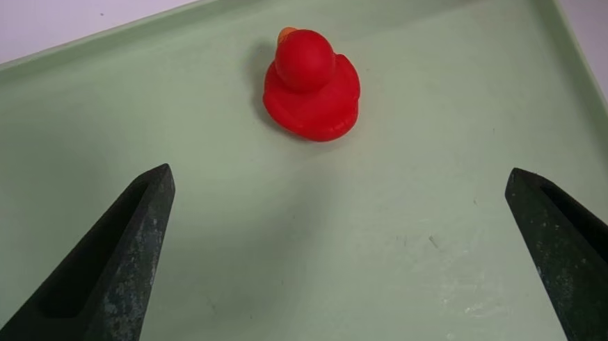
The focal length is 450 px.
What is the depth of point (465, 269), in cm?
22.3
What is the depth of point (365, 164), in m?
0.228
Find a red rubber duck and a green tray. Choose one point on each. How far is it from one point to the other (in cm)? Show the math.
Red rubber duck: pixel (310, 87), depth ≈ 20.2 cm
Green tray: pixel (350, 313), depth ≈ 21.7 cm
Offset across the image ≈ 10.7 cm
Depth offset = 21.7 − 20.2 = 1.5 cm
Straight-line distance = √(offset across the image² + depth offset²) = √(10.7² + 1.5²) = 10.8 cm
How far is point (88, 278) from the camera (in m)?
0.082
